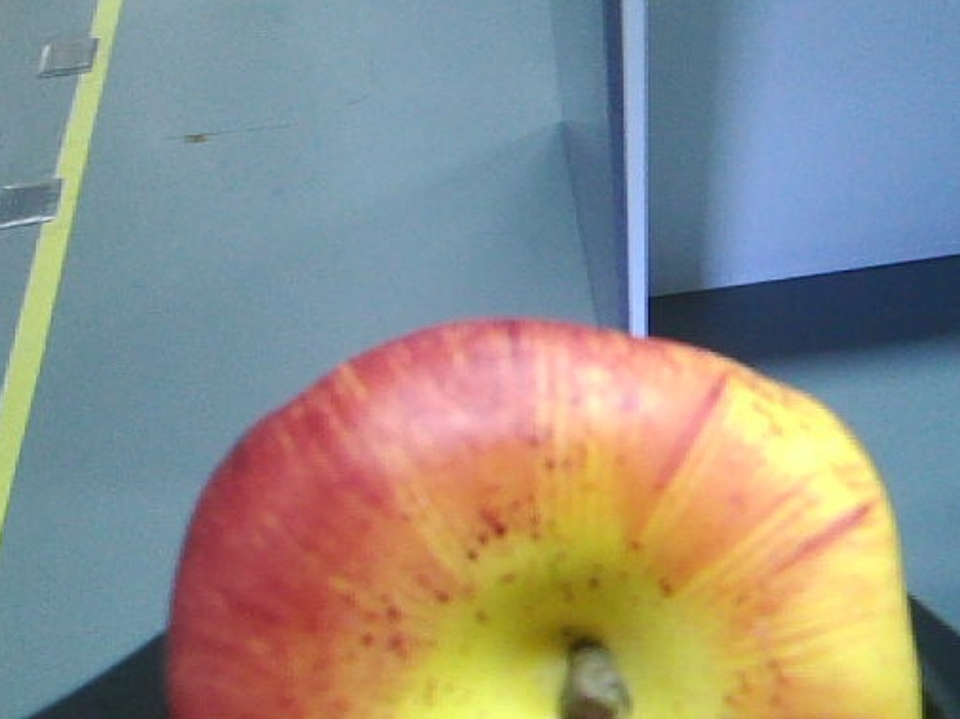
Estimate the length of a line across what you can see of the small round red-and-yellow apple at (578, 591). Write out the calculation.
True size ≈ 6.9 cm
Opposite edges: (175, 591), (903, 591)
Size in pixels = 903 − 175 = 728 px
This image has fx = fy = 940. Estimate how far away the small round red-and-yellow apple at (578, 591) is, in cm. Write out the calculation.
Depth = focal length × true size / size in pixels = 940 × 6.9 / 728 = 8.9 cm
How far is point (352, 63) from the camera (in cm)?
197.6
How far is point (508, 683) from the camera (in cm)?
8.8
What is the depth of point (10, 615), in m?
1.349
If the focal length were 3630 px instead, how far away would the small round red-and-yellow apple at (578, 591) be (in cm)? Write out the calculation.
Depth = focal length × true size / size in pixels = 3630 × 6.9 / 728 = 34.4 cm
